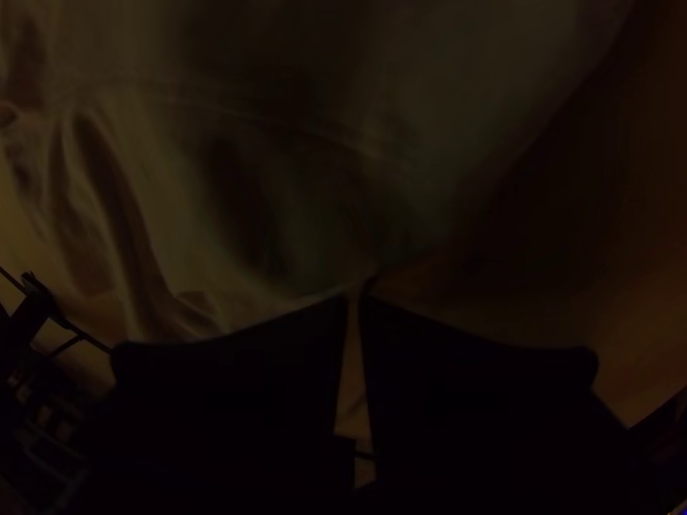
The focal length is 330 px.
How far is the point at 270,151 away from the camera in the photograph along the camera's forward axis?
7.2 cm

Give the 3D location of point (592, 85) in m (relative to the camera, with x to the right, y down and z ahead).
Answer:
(0.064, -0.042, 0.057)

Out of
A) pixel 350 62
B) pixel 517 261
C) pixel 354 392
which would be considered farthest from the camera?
pixel 354 392

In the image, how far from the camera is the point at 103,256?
124 mm

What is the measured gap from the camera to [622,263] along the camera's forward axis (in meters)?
0.091

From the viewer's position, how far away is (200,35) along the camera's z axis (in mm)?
56

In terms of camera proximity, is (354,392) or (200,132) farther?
(354,392)

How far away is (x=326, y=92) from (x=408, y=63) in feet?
0.063

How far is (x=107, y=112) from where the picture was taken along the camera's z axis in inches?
3.07

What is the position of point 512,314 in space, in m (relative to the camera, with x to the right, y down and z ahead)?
(0.065, 0.023, 0.113)

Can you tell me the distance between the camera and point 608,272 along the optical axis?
94 mm

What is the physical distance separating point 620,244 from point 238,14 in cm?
13.6

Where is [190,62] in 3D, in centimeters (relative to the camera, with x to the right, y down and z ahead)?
(-3.6, -4.4, 6.0)

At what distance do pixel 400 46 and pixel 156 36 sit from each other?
60mm

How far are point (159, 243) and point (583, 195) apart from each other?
0.139 m

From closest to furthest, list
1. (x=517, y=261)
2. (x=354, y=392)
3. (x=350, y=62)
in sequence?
(x=350, y=62), (x=517, y=261), (x=354, y=392)

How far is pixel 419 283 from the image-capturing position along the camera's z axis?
0.108 metres

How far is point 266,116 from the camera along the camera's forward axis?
0.224 feet

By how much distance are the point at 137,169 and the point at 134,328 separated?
4.01 inches

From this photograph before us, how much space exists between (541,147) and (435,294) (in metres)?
0.060

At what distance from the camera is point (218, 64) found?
2.38 inches

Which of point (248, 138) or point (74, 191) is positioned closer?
point (248, 138)
